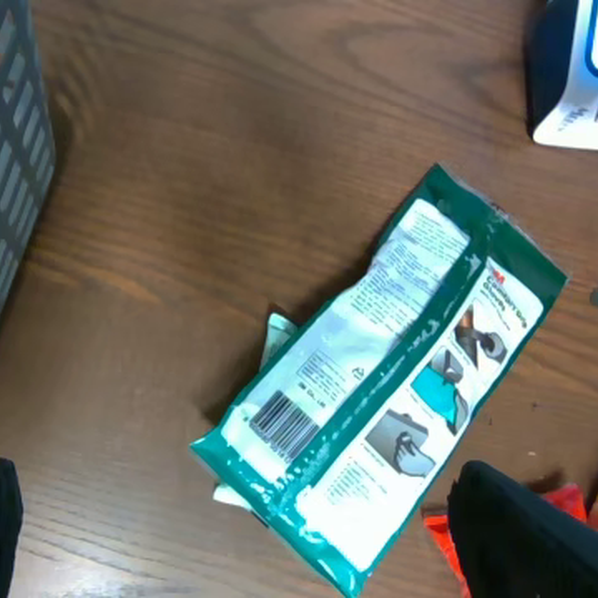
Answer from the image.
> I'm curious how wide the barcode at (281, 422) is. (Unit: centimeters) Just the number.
3.7
